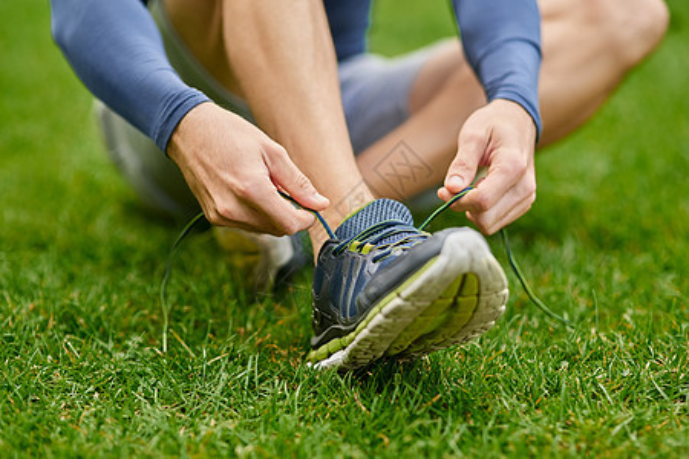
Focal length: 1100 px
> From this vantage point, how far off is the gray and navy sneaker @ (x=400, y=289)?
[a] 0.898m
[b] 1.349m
[a] 0.898m
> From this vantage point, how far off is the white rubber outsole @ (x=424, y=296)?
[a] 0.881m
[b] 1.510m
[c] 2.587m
[a] 0.881m
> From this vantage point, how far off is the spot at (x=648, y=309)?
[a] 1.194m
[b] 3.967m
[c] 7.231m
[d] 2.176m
[a] 1.194m
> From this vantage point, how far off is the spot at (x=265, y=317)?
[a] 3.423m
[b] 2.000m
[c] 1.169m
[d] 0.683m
[c] 1.169m
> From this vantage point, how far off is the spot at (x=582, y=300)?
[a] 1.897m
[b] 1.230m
[b] 1.230m
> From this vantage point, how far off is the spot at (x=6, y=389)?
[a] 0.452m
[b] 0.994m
[b] 0.994m
